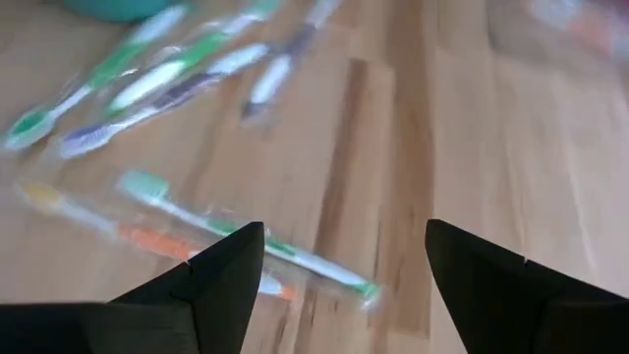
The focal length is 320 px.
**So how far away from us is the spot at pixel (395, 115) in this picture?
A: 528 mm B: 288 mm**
B

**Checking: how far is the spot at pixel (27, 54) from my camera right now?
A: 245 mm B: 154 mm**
A

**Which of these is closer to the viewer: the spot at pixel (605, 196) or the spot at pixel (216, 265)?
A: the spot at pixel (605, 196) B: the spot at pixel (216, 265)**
B

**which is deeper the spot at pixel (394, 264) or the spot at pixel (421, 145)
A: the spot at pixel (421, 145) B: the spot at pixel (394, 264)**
A

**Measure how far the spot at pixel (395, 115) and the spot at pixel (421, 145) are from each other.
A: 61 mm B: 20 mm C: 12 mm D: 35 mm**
D

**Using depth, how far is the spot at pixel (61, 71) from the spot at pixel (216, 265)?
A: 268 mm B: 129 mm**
A

